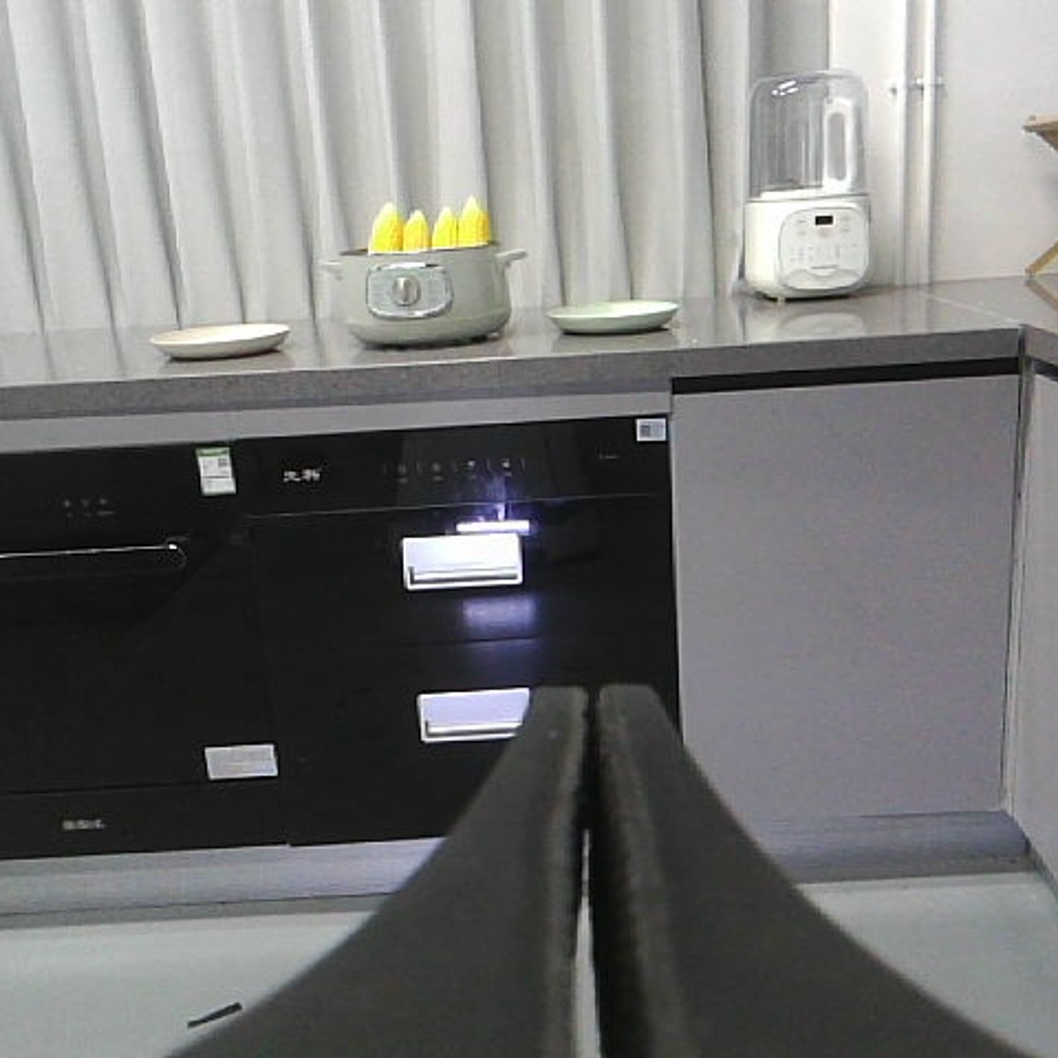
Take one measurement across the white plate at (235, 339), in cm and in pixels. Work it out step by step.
Real size ~ 17.4 cm
Edges: (158, 346), (285, 336)
Size in the image = sqrt((285 - 158)**2 + (346 - 336)**2) = 127 px
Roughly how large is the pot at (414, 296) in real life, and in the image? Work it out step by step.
Real size ~ 24.6 cm
Edges: (335, 299), (506, 293)
Size in the image = sqrt((506 - 335)**2 + (299 - 293)**2) = 171 px
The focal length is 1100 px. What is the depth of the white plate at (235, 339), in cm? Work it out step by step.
Distance from the camera = focal length * real size / size in the image = 1100 * 17.4 / 127 = 150.7 cm
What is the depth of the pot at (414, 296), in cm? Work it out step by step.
Distance from the camera = focal length * real size / size in the image = 1100 * 24.6 / 171 = 158.2 cm
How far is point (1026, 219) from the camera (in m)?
2.006
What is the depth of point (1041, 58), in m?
1.925
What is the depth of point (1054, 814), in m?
1.450
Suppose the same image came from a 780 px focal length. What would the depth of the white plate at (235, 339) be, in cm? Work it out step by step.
Distance from the camera = focal length * real size / size in the image = 780 * 17.4 / 127 = 106.9 cm
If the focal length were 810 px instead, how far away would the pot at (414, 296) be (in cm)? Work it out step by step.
Distance from the camera = focal length * real size / size in the image = 810 * 24.6 / 171 = 116.5 cm
